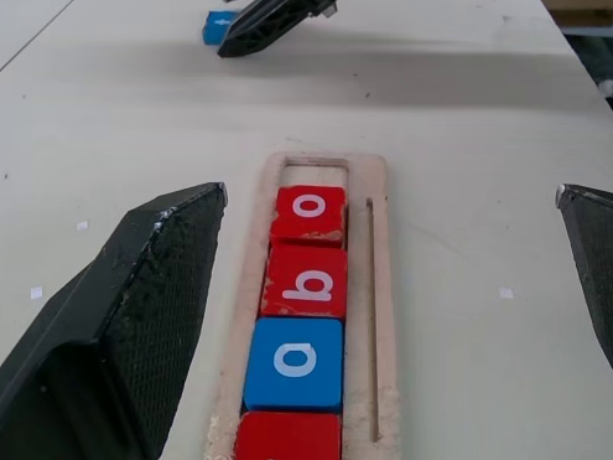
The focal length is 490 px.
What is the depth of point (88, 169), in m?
0.238
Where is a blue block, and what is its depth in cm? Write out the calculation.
Pixel: (294, 373)
Endpoints: (247, 363), (341, 366)
Apparent size = √((341 − 247)² + (366 − 363)²) = 94 px
Physical size ≈ 3.2 cm
Depth = focal length × physical size ÷ apparent size = 490 × 3.2 ÷ 94 = 16.7 cm
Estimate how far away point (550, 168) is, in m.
0.259
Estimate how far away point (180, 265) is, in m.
0.078
